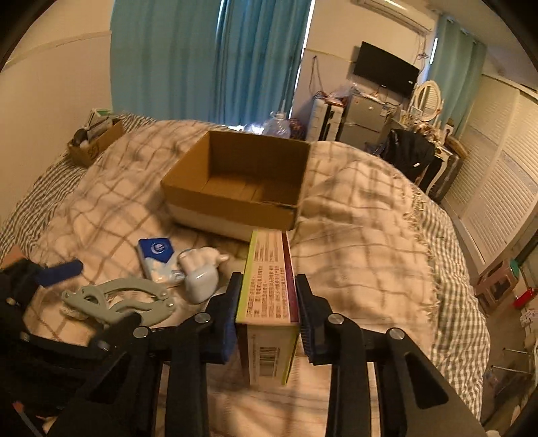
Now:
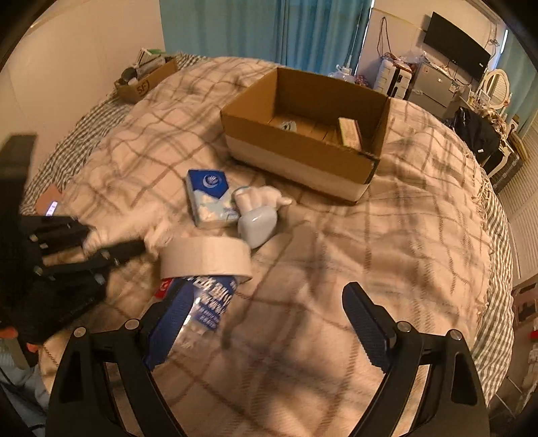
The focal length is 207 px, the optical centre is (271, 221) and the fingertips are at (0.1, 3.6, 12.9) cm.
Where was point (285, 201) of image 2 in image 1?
[223, 258]
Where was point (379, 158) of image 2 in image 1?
[297, 206]
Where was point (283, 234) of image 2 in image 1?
[225, 287]
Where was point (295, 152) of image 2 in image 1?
[226, 214]
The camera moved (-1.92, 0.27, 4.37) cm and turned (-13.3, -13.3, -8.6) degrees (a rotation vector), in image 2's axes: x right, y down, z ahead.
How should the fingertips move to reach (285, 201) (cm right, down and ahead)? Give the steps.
Same point in image 1: (223, 258)
Lens distortion: too large to triangulate
Estimated depth ≈ 25.2 cm
Right of the camera = (x - centre x) × depth / focal length = (285 - 271) × 25.2 / 207 = 1.7 cm
Down from the camera = (y - centre y) × depth / focal length = (201 - 221) × 25.2 / 207 = -2.4 cm
Offset = (right, down, depth) - fingertips = (1.7, -2.4, 25.2) - (0.1, 3.6, 12.9) = (1.6, -6.0, 12.3) cm
Between the fingers? no
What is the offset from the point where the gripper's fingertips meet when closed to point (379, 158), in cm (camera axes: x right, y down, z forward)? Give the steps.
Same point in image 1: (297, 206)
Lens distortion: too large to triangulate
Estimated depth ≈ 20.0 cm
Right of the camera ≈ 12.0 cm
Down from the camera ≈ -7.0 cm
Offset = (right, down, depth) - fingertips = (12.0, -7.0, 20.0) - (0.1, 3.6, 12.9) = (11.9, -10.6, 7.1) cm
Between the fingers? no
